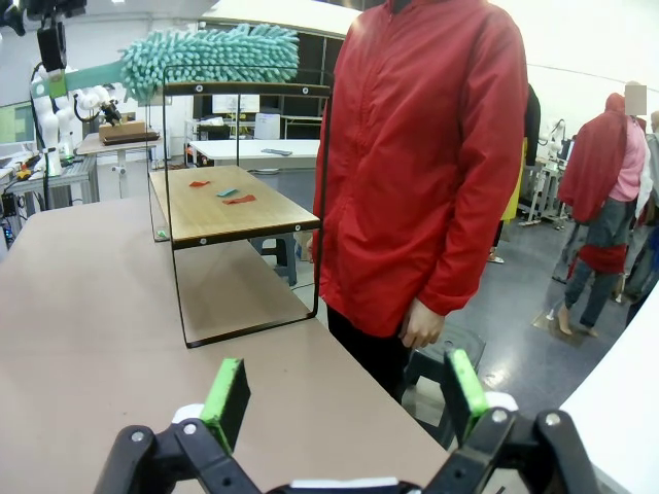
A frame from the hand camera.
Question: What's the camera depth reading for the spot at pixel (95,186)?
1. 209.6cm
2. 331.3cm
Answer: 1. 209.6cm

Question: Does the spot at pixel (65,375) or the spot at pixel (47,417) sit farther from the camera?
1. the spot at pixel (47,417)
2. the spot at pixel (65,375)
Answer: 2. the spot at pixel (65,375)

Question: Depth of the spot at pixel (145,18) from the viewer?
1. 461.2cm
2. 773.9cm
Answer: 1. 461.2cm

Question: depth from camera for the spot at pixel (339,129)
1. 66.8cm
2. 126.0cm
Answer: 1. 66.8cm

Question: Give me the direct distance from the spot at pixel (192,295) to the spot at pixel (339,129).
1. 40.4cm
2. 64.5cm
Answer: 1. 40.4cm

Question: Where along the depth axis is the spot at pixel (192,295), counting from the camera?
1. 60.5cm
2. 30.3cm
Answer: 1. 60.5cm

